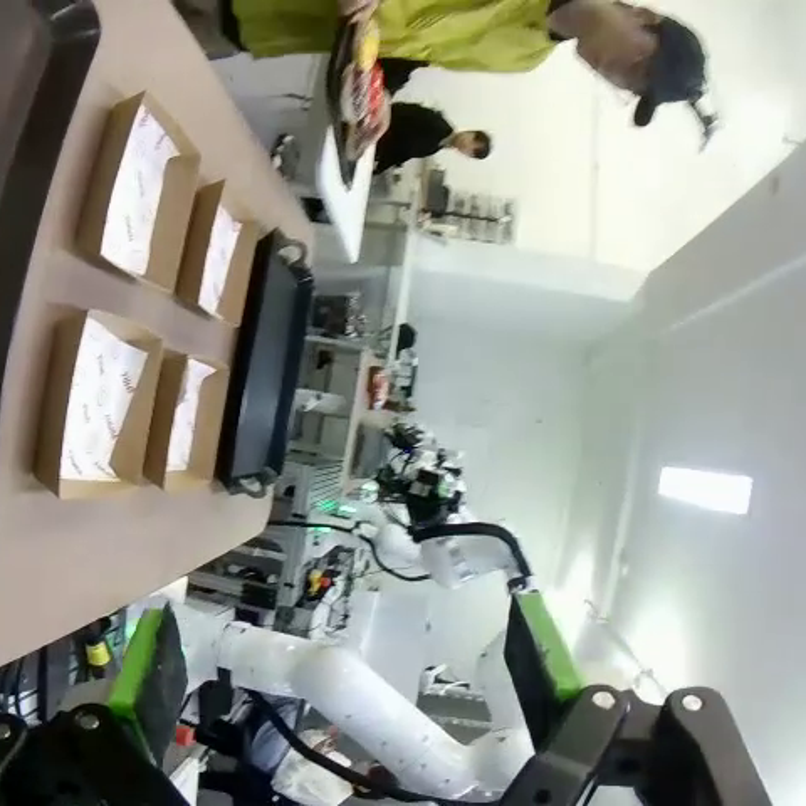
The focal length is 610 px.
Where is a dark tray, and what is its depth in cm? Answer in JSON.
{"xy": [264, 306], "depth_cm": 91.0}
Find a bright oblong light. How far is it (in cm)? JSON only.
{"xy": [701, 487], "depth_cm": 281.8}
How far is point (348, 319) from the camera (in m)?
3.605
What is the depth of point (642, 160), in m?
4.125
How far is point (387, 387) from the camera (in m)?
3.063
